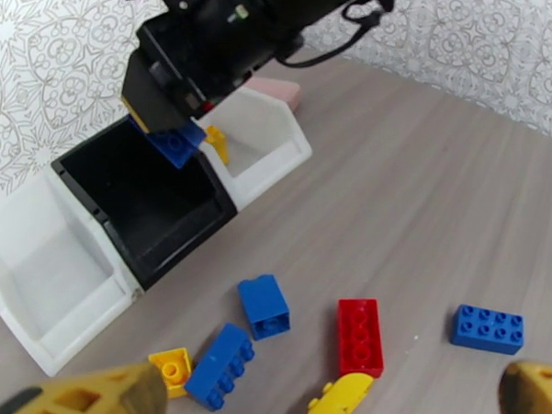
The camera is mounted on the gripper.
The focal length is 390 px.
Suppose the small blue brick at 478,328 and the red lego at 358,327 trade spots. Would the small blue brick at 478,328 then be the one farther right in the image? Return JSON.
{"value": "no"}
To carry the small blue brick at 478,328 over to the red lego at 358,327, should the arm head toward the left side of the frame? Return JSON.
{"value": "yes"}
